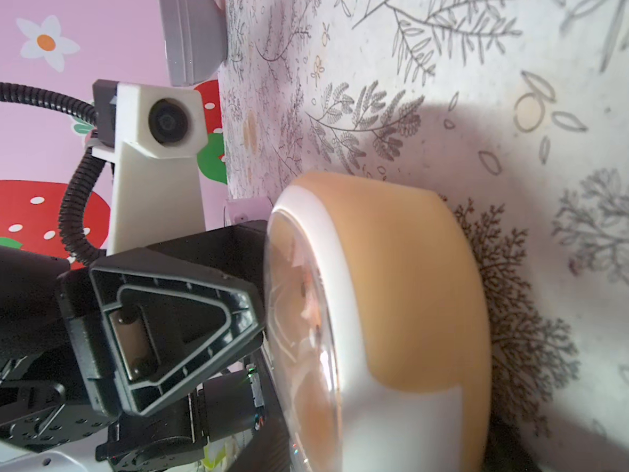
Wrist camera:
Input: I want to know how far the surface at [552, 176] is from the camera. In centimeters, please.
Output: 6 cm
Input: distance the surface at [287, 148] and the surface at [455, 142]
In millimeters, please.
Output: 171 mm
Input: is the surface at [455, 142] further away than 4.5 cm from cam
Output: yep
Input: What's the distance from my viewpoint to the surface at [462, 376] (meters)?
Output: 0.07 m
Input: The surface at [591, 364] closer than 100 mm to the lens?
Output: yep
